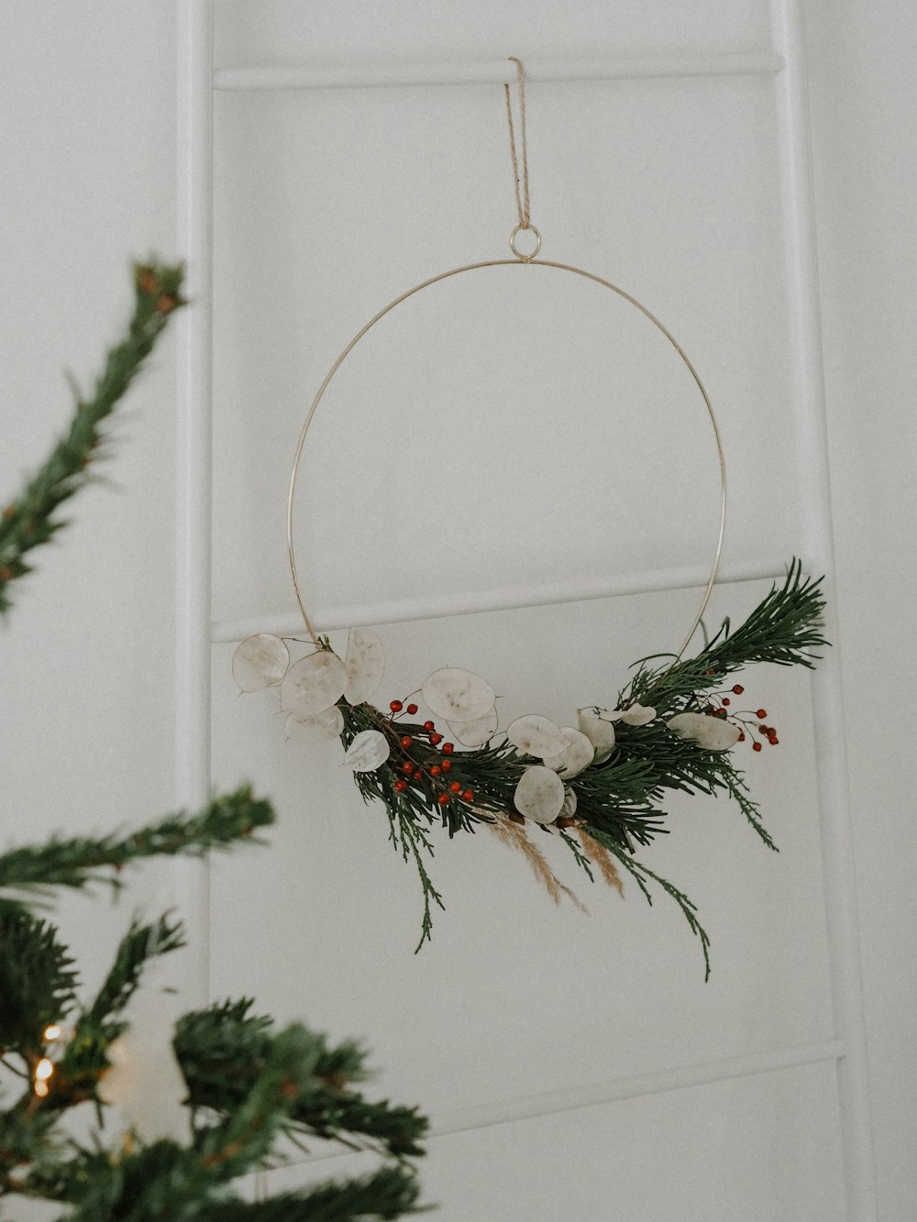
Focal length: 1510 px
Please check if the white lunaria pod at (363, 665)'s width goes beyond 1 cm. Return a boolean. true
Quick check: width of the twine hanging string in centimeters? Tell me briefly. Approximately 1.1 cm.
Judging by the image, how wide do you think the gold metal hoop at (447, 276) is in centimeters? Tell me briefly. Around 31.2 cm, I'd say.
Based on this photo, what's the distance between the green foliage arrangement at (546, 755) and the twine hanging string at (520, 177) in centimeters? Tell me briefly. Roughly 42.3 cm in a straight line.
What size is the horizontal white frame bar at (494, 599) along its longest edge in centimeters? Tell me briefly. Maybe 41.1 cm.
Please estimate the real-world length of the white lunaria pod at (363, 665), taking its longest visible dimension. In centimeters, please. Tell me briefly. Estimated 4.9 cm.
